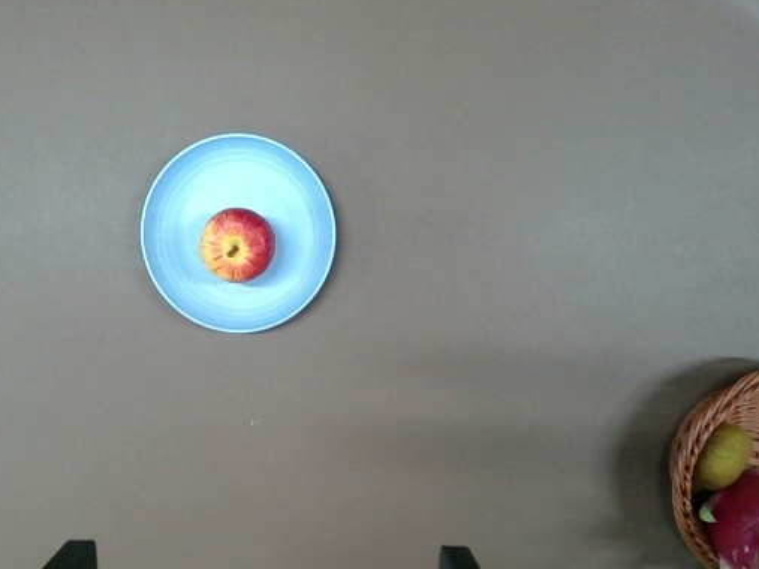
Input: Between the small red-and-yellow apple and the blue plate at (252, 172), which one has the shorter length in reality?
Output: small red-and-yellow apple
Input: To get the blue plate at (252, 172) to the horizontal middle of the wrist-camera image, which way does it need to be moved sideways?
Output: right
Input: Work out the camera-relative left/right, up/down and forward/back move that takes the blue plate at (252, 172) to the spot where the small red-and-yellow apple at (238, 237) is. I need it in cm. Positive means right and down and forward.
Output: [-0.8, 7.6, -4.7]
